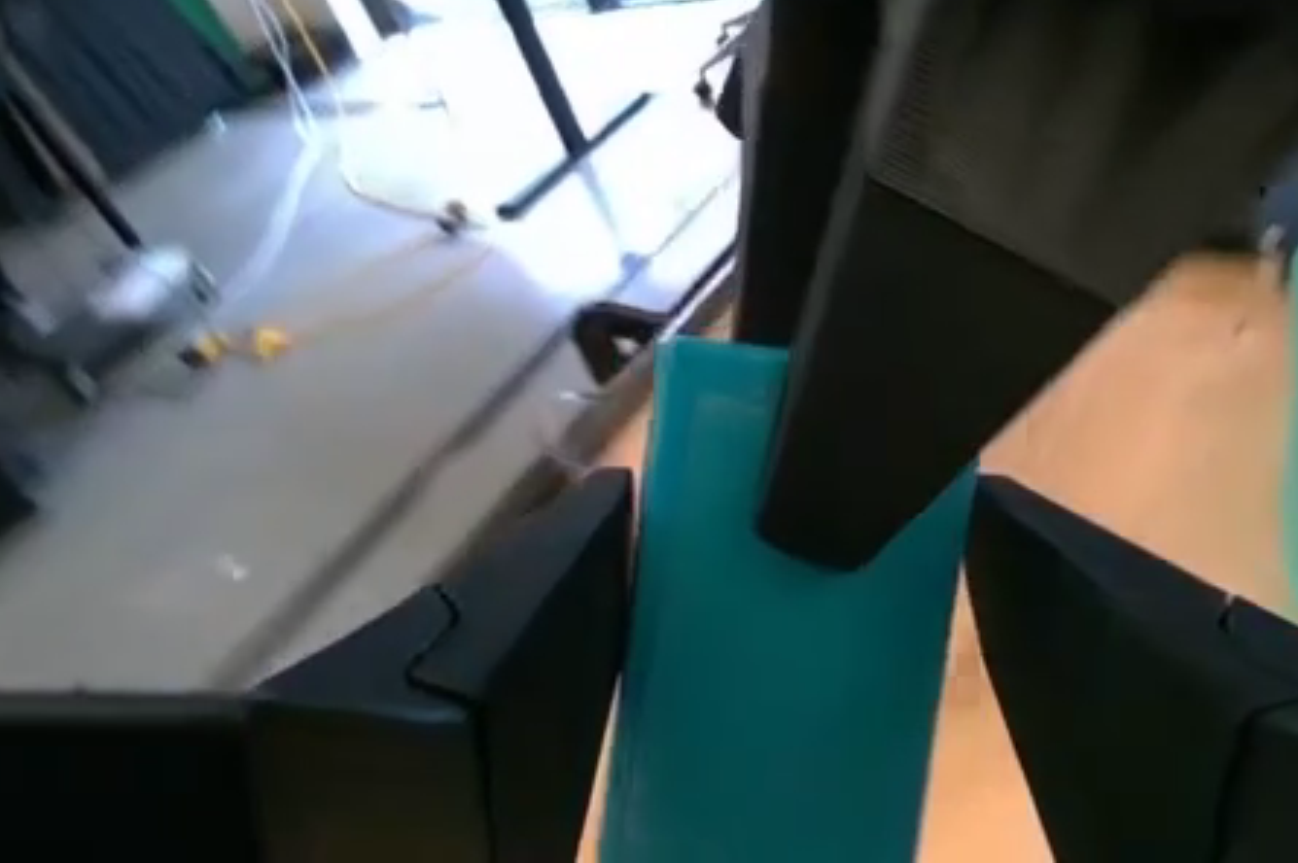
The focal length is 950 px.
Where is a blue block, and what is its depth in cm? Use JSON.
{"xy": [789, 654], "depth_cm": 9.8}
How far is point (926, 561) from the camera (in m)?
0.10
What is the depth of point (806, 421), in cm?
8.8
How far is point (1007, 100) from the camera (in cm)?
7.8
